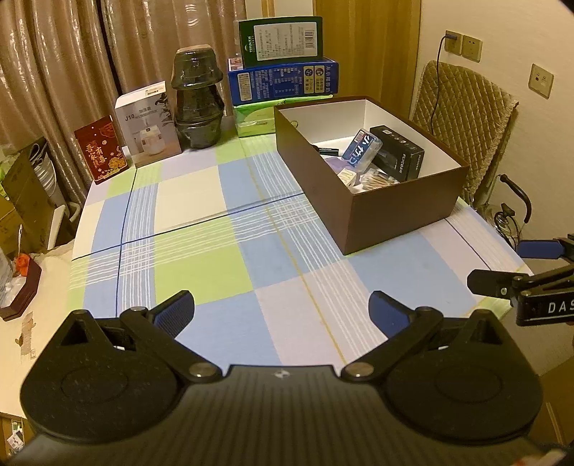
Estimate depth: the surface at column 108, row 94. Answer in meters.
1.174

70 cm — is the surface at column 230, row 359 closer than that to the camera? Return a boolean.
True

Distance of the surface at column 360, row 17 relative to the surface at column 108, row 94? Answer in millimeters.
1372

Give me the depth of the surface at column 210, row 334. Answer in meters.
0.320

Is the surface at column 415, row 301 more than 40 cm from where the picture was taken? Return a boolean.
False

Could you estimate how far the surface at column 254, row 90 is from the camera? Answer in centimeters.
60.1

